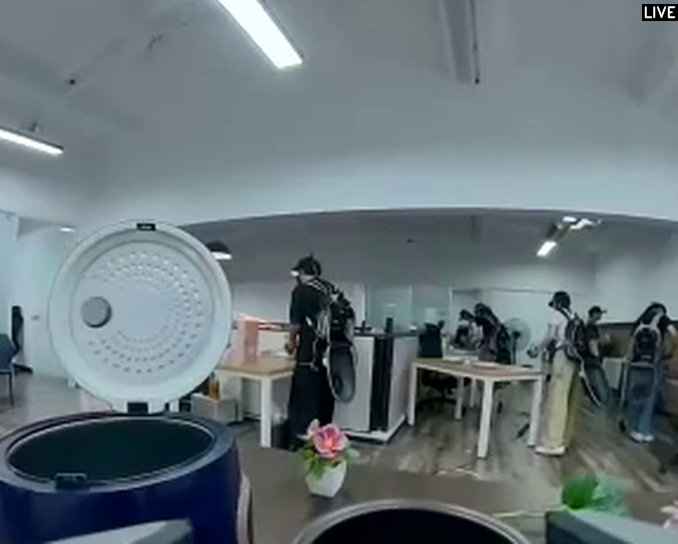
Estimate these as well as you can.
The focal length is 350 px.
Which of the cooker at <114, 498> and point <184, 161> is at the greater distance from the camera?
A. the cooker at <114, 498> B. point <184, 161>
B
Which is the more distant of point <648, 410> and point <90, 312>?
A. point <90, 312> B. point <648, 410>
B
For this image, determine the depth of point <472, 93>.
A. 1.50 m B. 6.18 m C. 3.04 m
C
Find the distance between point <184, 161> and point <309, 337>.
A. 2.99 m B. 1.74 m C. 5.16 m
A
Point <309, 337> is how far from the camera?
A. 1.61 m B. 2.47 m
B
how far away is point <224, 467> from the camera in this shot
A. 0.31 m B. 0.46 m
A
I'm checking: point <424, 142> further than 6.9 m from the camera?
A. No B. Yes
A
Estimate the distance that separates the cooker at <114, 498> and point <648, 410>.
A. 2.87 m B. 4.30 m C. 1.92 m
B
